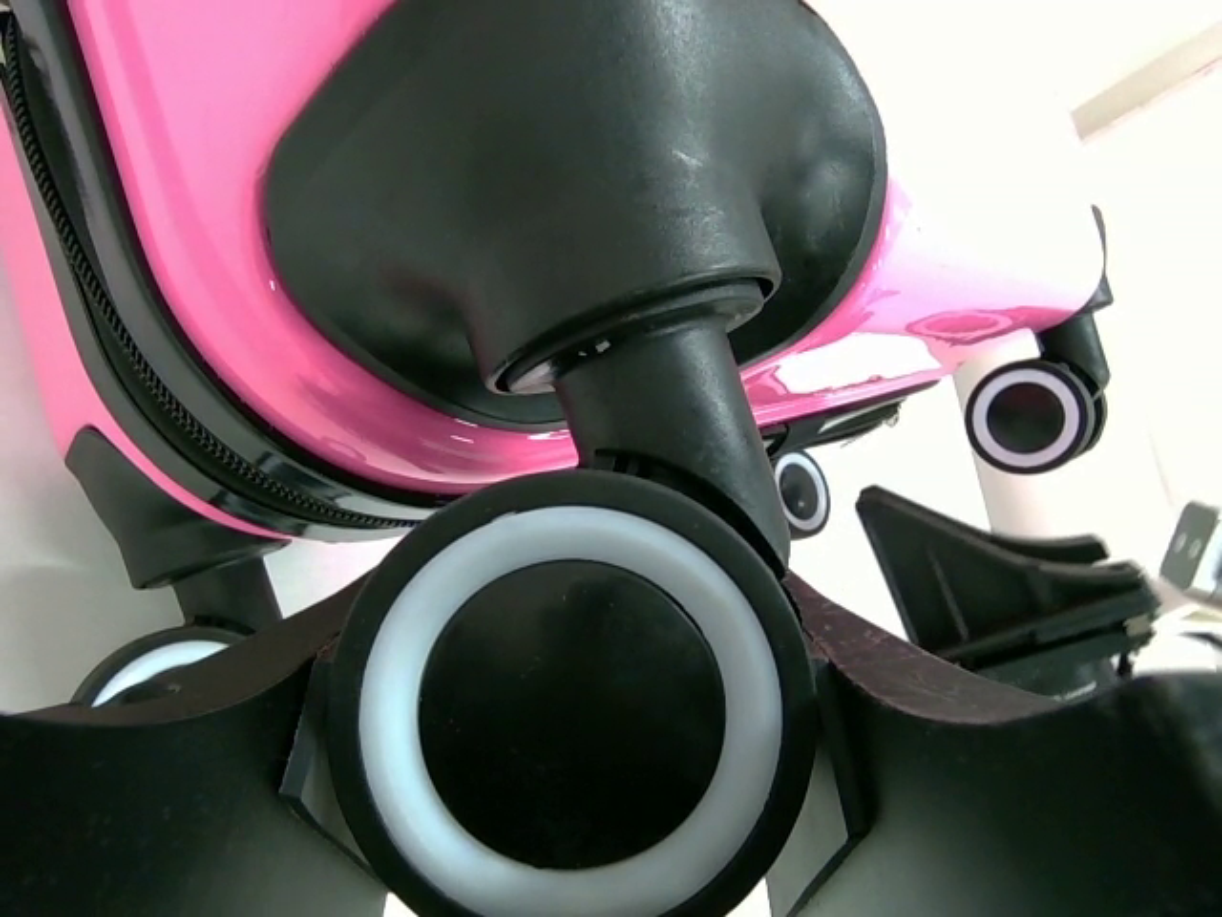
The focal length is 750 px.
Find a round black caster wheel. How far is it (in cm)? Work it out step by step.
Position in the image: (575, 688)
Endpoints: (331, 694), (812, 694)
Size in the image = 812 - 331 = 481 px
Real size ≈ 5.2 cm
Depth = focal length × real size / size in the image = 750 × 5.2 / 481 = 8.1 cm
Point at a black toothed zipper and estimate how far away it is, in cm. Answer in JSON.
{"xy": [312, 511], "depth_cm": 16.6}
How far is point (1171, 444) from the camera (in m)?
0.69
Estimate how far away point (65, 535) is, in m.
0.22
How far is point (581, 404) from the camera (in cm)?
10.1
